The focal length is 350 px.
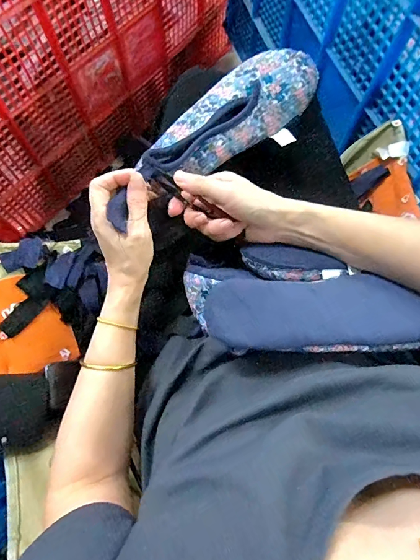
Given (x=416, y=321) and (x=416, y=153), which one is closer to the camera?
(x=416, y=321)

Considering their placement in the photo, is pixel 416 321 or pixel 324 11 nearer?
pixel 416 321

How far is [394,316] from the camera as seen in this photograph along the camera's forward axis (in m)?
0.338

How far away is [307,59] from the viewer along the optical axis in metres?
0.423

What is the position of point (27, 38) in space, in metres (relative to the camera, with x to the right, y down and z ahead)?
(-0.334, -0.443, 0.644)

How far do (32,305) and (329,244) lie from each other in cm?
37.7

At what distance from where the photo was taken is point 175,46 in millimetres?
977

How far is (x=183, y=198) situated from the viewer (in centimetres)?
39.6

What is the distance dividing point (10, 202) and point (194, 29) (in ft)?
2.303

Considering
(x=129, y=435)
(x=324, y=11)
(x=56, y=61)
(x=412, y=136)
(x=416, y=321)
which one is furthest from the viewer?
(x=56, y=61)

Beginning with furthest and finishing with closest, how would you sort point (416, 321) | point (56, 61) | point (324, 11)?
point (56, 61) > point (324, 11) > point (416, 321)

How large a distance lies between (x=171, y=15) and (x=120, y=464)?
1026 millimetres

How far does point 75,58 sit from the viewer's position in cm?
75.1

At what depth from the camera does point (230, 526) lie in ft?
0.625

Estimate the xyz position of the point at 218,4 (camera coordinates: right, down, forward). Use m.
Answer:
(0.026, -0.803, 1.027)

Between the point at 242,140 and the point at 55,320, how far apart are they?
336 mm

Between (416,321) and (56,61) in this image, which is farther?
(56,61)

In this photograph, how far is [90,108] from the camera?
2.820ft

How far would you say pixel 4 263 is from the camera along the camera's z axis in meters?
0.455

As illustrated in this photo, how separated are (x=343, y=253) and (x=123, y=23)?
77.4 centimetres

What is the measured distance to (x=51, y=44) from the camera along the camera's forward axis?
0.691 meters

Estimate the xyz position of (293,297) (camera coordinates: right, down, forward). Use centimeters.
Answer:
(7.6, 1.6, 32.0)

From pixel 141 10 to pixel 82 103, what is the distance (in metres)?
0.247
